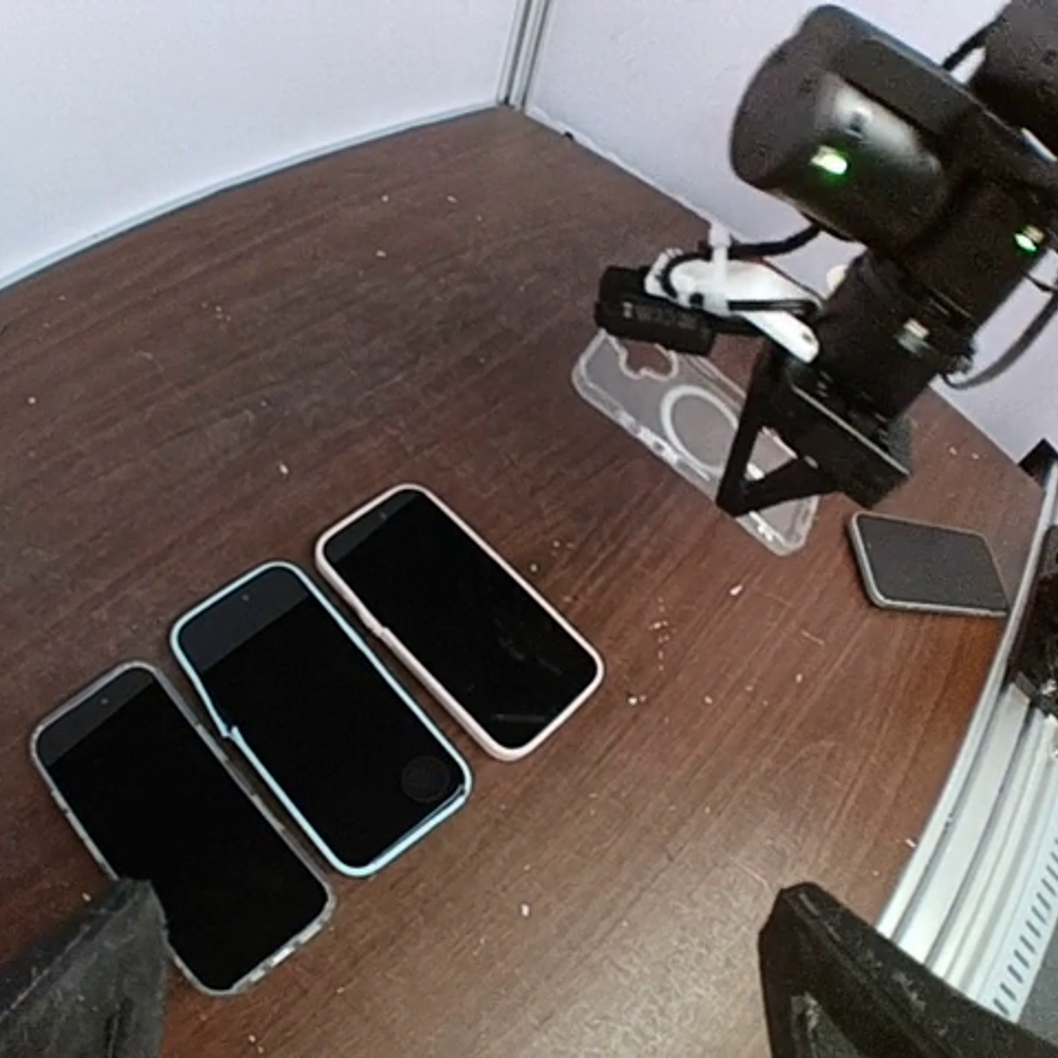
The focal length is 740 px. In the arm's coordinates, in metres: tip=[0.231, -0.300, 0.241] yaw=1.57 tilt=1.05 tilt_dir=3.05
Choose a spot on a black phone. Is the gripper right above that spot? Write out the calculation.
Black phone: at (157, 803)
Where the gripper would land: (380, 983)
Gap right in the image ≈ -0.102 m
Gap up in the image ≈ 0.070 m
Image right, in the arm's axes = (cos(yaw), sin(yaw)) = (cos(1.57), sin(1.57)) = (0.001, 1.000)
Image up, in the arm's axes = (-sin(yaw), cos(yaw)) = (-1.000, 0.001)
Move = gap right · image right + gap up · image up = -0.102 · (0.001, 1.000) + 0.070 · (-1.000, 0.001) = (-0.070, -0.102) m
Goal = tip + move = (0.231, -0.300) + (-0.070, -0.102) = (0.161, -0.402) m
Length of the move = √((-0.070)² + (-0.102)²) = 0.124 m
Lined up (within 0.02 m)? 0.124 ≥ 0.02, so no
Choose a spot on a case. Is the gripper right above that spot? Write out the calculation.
Case: at (230, 732)
Where the gripper would land: (380, 983)
Gap right in the image ≈ -0.073 m
Gap up in the image ≈ 0.107 m
Image right, in the arm's axes = (cos(yaw), sin(yaw)) = (cos(1.57), sin(1.57)) = (0.001, 1.000)
Image up, in the arm's axes = (-sin(yaw), cos(yaw)) = (-1.000, 0.001)
Move = gap right · image right + gap up · image up = -0.073 · (0.001, 1.000) + 0.107 · (-1.000, 0.001) = (-0.107, -0.073) m
Goal = tip + move = (0.231, -0.300) + (-0.107, -0.073) = (0.124, -0.373) m
Length of the move = √((-0.107)² + (-0.073)²) = 0.130 m
Lined up (within 0.02 m)? 0.130 ≥ 0.02, so no
